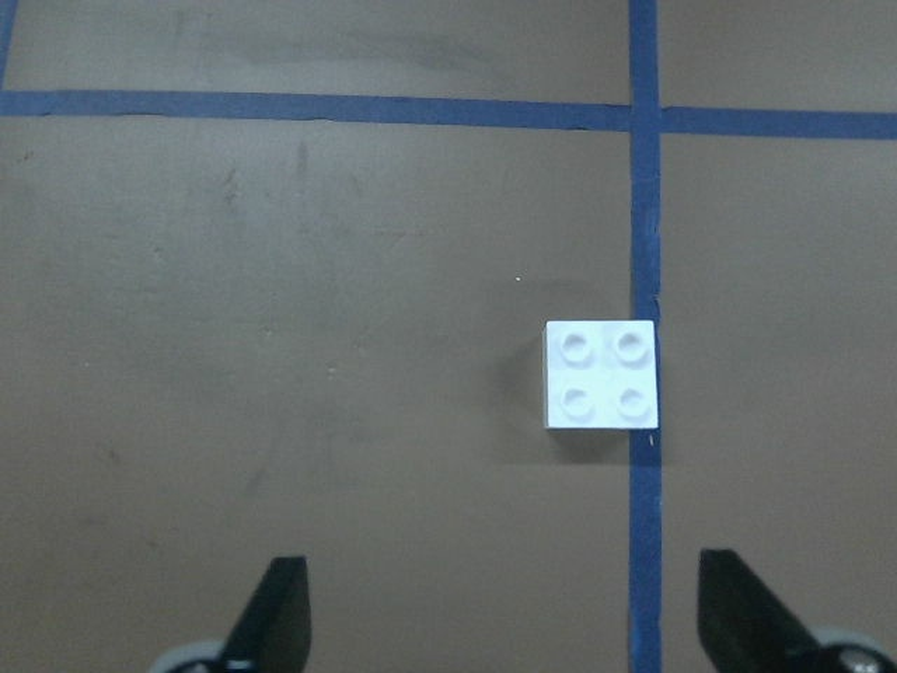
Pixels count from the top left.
Compute the distance along the gripper's forward axis from the finger tips to the block. Give it in cm.
Answer:
Projected onto the approach axis, the distance from the fingertips to the block comes to 3.8 cm.
Looking at the gripper, is the block off to its left or its right?
Answer:
Relative to the gripper, the block is on the right.
Q: Based on the wrist camera image, which vertical direction must the end effector shift to point directly at the block?
Answer:
From the wrist cam's viewpoint, getting the tool on the block means going up.
